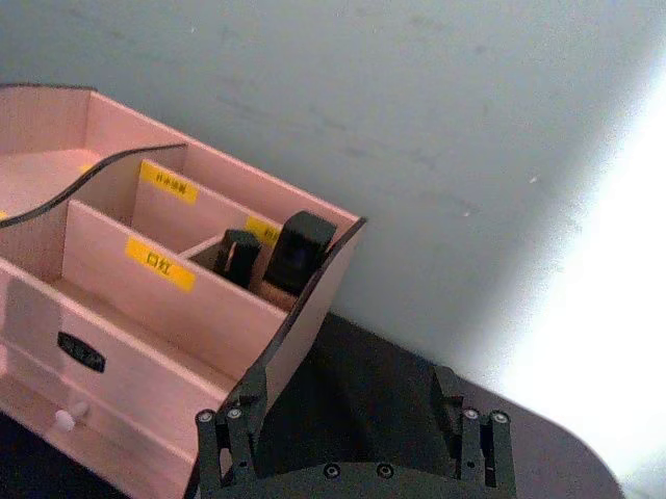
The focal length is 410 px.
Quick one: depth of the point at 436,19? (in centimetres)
Roughly 33.7 cm.
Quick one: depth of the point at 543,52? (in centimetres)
Roughly 32.4 cm.
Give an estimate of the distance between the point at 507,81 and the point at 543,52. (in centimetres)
Roughly 3.2 cm.
